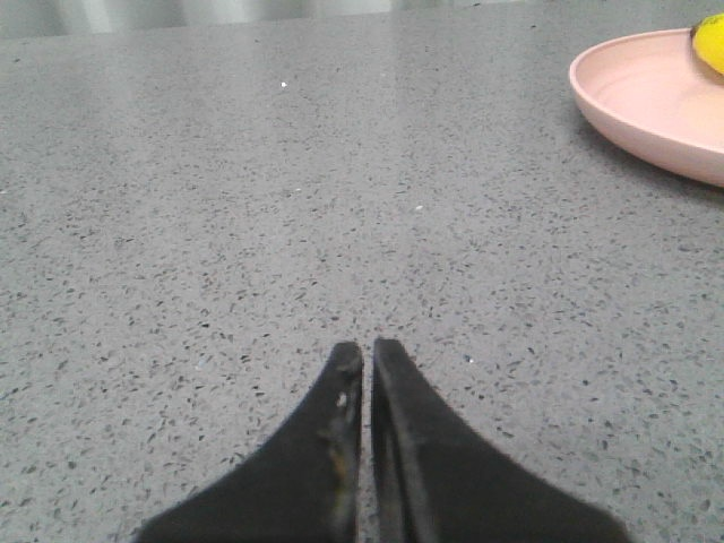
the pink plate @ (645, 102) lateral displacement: Right by 169 mm
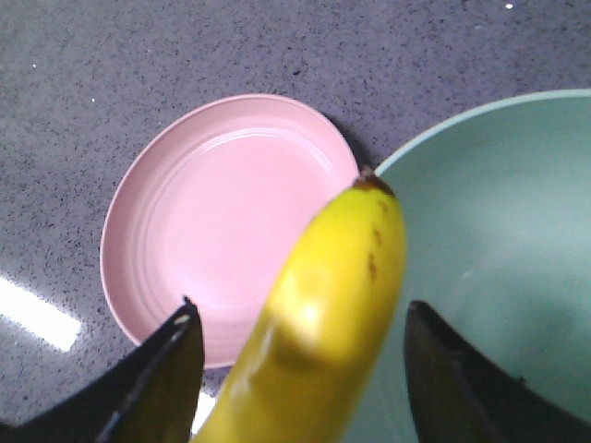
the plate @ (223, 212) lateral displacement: Left by 55 mm
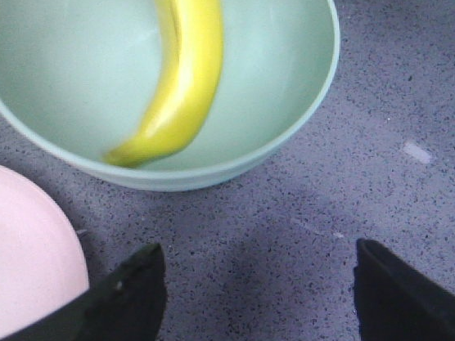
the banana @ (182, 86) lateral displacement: Left by 45 mm
